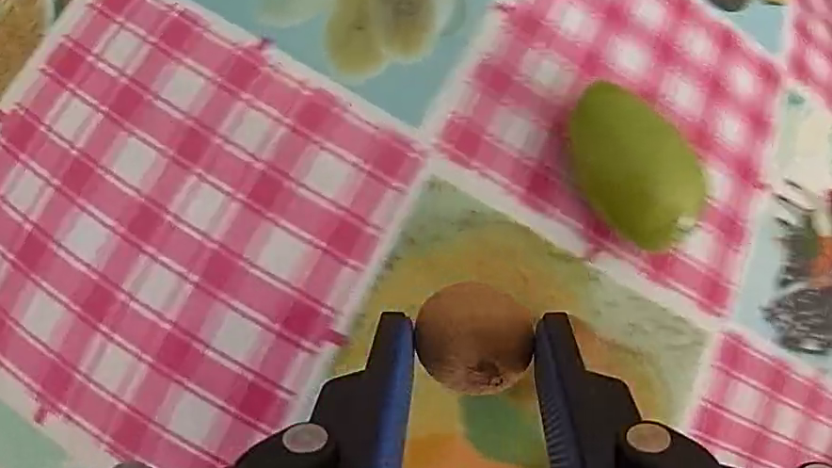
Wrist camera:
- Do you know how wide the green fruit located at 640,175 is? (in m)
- Roughly 0.035 metres.
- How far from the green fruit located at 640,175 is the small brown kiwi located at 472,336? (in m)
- Roughly 0.074 metres.
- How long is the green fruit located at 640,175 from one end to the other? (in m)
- Roughly 0.051 metres.
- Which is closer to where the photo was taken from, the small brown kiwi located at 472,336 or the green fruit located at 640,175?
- The small brown kiwi.
